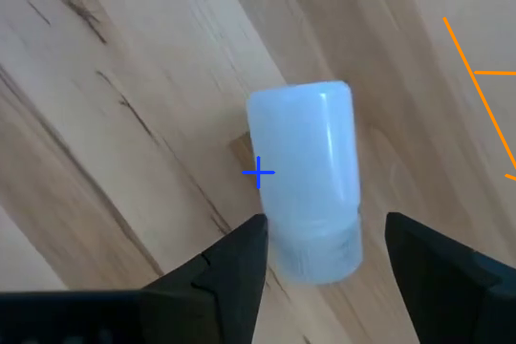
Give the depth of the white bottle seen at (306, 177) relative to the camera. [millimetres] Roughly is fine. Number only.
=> 94
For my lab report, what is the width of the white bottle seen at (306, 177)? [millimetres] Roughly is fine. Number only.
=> 33
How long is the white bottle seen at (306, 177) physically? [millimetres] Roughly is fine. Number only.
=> 64
